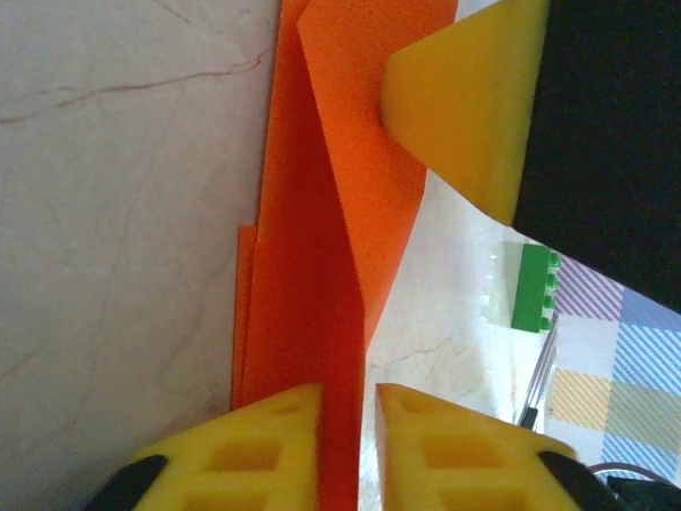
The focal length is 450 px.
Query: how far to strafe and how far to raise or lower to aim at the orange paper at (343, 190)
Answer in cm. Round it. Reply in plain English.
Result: You'd go 0 centimeters to the left and 4 centimeters up.
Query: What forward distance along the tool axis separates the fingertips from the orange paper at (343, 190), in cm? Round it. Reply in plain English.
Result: That'd be 3 centimeters.
